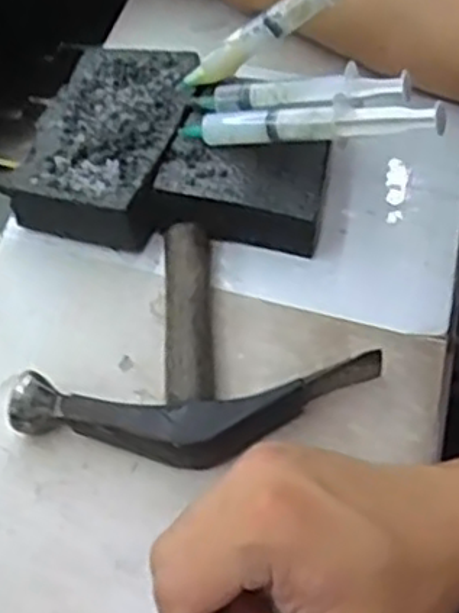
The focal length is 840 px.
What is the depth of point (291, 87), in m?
0.44
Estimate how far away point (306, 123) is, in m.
0.43
